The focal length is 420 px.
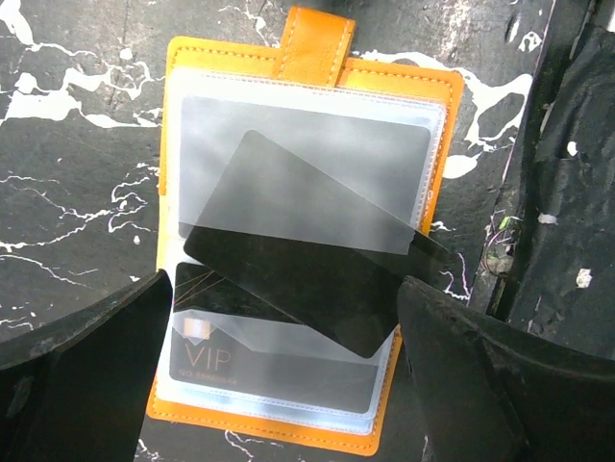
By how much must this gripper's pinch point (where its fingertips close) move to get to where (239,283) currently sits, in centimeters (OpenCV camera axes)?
(-1.7, 0.1, 1.0)

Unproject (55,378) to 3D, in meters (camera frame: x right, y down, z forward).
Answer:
(-0.047, 0.028, 0.075)

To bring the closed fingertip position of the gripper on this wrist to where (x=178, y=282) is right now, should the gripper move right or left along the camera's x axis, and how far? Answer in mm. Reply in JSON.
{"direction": "left", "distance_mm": 42}

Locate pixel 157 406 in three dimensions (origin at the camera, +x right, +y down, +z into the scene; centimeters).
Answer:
(-6.6, 7.7, 17.7)

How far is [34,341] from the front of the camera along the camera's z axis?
83 mm

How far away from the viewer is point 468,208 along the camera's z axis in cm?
15.9

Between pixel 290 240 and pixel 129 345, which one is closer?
pixel 129 345

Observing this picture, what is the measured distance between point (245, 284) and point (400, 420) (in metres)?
0.094

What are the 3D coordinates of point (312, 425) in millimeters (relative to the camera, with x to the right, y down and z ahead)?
(2, 83, 176)

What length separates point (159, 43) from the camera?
150 millimetres

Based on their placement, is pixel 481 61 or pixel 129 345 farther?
pixel 481 61

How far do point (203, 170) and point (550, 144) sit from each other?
126 millimetres

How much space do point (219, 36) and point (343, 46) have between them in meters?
0.046

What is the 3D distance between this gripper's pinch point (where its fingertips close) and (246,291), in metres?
0.018

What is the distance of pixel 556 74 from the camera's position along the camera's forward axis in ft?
0.481

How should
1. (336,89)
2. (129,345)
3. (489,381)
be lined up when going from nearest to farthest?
(489,381), (129,345), (336,89)

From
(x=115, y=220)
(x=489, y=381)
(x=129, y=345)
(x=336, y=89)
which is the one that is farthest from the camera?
(x=115, y=220)

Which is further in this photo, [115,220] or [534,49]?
[115,220]

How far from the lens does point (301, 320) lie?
0.530 ft

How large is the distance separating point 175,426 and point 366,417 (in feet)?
0.299

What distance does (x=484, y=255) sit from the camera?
0.542 ft

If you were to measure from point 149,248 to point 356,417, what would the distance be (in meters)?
0.112

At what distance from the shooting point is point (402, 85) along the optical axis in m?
0.142

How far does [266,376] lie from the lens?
0.557ft

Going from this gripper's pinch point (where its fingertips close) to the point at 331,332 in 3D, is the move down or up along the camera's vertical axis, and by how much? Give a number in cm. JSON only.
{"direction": "down", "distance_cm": 2.0}

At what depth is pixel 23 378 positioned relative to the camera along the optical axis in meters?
0.066
